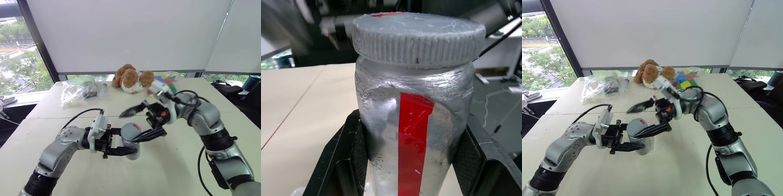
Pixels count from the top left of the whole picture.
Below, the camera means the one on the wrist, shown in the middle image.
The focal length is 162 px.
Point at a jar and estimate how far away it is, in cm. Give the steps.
Pixel: (414, 135)
Edge pixels: (358, 104), (469, 104)
Apparent size = 469 - 358 = 111 px
Physical size ≈ 4.6 cm
Distance = focal length * physical size / apparent size = 162 * 4.6 / 111 = 6.7 cm
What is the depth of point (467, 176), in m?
0.07
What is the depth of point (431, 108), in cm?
5.8
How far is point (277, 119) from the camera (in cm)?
34.4
